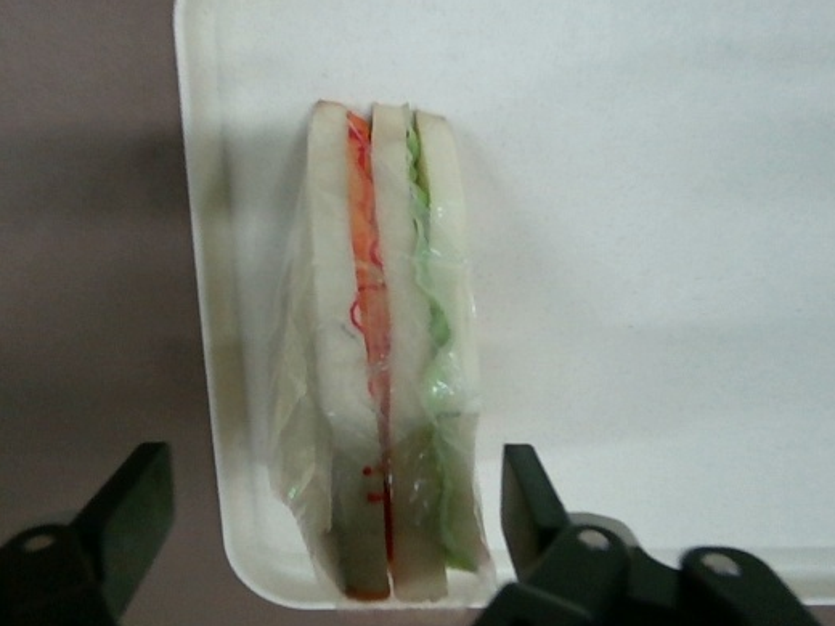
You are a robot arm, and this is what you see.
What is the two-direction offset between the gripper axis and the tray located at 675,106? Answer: Right: 4.5 inches; up: 3.8 inches.
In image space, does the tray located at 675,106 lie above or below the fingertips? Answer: Above.
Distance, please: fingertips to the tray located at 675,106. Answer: Roughly 6.5 inches.
